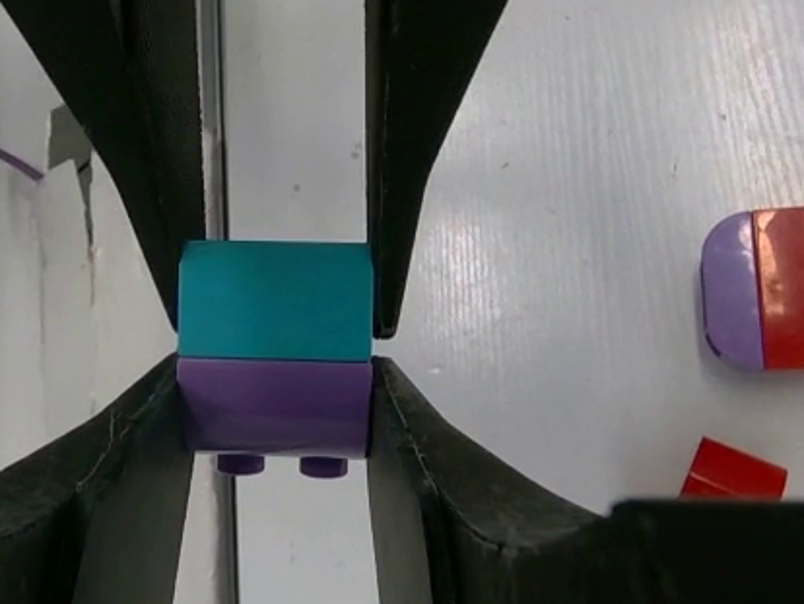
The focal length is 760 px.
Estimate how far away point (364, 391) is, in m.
0.122
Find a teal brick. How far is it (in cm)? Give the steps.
Position in the image: (263, 300)
Opposite edges: (179, 298), (371, 302)
Span in pixels = sqrt((371 - 179)^2 + (302 - 298)^2) = 192 px
True span: about 3.1 cm
Depth = focal length * true span / span in pixels = 760 * 3.1 / 192 = 12.3 cm
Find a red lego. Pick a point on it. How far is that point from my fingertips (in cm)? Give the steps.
Where the fingertips would meet: at (280, 370), depth: about 14.9 cm
Red lego: at (785, 232), depth: about 29.6 cm
Ahead = object depth - fingertip depth = 29.6 - 14.9 = 14.7 cm
Right of the fingertips: about 19.3 cm
Down from the fingertips: about -3.5 cm
Total distance = sqrt(ahead^2 + right^2 + down^2) = sqrt(14.7^2 + 19.3^2 + (-3.5)^2) = 24.5 cm
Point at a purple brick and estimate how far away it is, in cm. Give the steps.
Position in the image: (249, 406)
Opposite edges: (186, 406), (367, 410)
Span in pixels = sqrt((367 - 186)^2 + (410 - 406)^2) = 181 px
True span: about 2.9 cm
Depth = focal length * true span / span in pixels = 760 * 2.9 / 181 = 12.2 cm
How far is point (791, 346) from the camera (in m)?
0.289
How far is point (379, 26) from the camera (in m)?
0.097
